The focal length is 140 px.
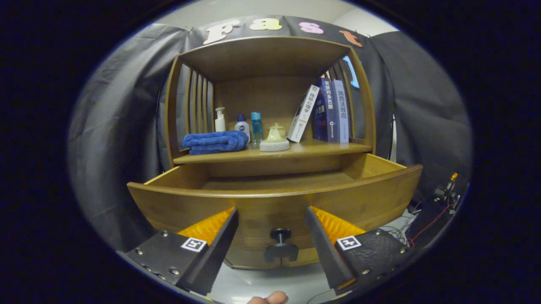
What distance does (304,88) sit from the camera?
23.34 inches

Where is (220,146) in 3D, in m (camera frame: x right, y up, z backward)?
(-0.140, 0.033, -0.342)

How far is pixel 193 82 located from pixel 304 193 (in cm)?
56.1

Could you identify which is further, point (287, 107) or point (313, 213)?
point (287, 107)

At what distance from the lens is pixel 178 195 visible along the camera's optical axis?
147mm

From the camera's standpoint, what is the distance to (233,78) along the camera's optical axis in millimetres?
546

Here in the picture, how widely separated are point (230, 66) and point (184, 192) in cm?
54.5

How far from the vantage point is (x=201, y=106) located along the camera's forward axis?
46.2 cm

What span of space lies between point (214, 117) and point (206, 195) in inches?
21.05

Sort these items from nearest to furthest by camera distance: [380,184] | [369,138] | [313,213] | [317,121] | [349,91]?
[313,213]
[380,184]
[369,138]
[349,91]
[317,121]

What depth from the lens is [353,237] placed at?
0.069m

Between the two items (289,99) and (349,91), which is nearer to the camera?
(349,91)

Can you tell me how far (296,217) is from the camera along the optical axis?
0.151 metres

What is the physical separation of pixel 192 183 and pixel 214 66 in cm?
49.3

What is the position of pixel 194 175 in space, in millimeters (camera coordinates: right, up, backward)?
(-236, -60, -360)

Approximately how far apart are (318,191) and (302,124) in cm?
36.5

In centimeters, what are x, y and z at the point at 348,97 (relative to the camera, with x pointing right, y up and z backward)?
(24.6, 23.0, -36.9)

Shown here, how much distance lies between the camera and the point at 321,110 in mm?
456

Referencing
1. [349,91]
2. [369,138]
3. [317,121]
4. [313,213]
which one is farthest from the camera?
[317,121]

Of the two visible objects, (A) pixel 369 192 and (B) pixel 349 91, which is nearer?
(A) pixel 369 192

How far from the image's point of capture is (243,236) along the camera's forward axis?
15.6cm

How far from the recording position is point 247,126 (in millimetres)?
561

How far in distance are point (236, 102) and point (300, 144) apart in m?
0.403
